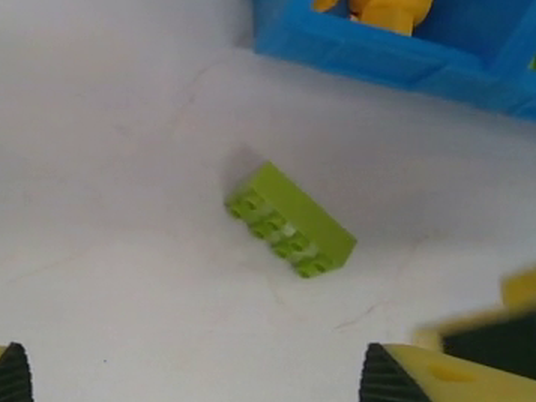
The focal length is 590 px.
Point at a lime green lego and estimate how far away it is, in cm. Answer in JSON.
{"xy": [277, 209], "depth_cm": 29.7}
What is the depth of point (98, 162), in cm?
30.2
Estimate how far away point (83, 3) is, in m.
0.33
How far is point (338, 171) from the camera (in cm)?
35.6
